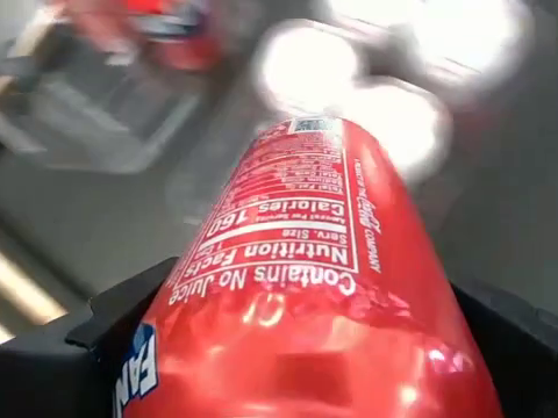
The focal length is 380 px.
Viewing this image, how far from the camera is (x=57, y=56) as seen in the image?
39.2 cm

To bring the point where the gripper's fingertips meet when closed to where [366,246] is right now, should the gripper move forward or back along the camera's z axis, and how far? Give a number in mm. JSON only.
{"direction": "back", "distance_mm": 39}

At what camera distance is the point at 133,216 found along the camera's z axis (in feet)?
1.236

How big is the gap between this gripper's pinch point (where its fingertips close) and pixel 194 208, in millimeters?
281

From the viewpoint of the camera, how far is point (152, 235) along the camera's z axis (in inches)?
14.75

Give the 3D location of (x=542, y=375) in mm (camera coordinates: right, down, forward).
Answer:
(43, 27, 62)

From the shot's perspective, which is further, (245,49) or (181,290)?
(245,49)

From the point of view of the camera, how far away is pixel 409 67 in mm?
252

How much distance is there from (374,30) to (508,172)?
208mm

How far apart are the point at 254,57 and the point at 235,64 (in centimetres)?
2.0

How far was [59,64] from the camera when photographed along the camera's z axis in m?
0.392

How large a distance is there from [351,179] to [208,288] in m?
0.044

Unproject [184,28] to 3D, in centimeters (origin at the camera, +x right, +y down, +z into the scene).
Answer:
(-8.0, -15.1, 31.1)

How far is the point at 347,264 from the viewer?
0.212 feet

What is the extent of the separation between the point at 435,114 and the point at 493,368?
0.671 ft

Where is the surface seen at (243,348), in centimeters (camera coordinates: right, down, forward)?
(-0.5, 2.0, 5.4)

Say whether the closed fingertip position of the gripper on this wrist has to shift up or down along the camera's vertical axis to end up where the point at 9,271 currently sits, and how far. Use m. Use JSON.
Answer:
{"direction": "down", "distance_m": 0.040}

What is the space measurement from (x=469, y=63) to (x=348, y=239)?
22.8 centimetres

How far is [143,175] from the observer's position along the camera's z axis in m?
0.380

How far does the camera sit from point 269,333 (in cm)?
5.4

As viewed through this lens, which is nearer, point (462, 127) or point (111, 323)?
point (111, 323)

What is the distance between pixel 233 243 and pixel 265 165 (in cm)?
3.1

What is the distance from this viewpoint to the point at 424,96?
0.817 feet

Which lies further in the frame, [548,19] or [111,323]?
[548,19]

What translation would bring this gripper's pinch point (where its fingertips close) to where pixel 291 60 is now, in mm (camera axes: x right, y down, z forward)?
(3, -115, 133)
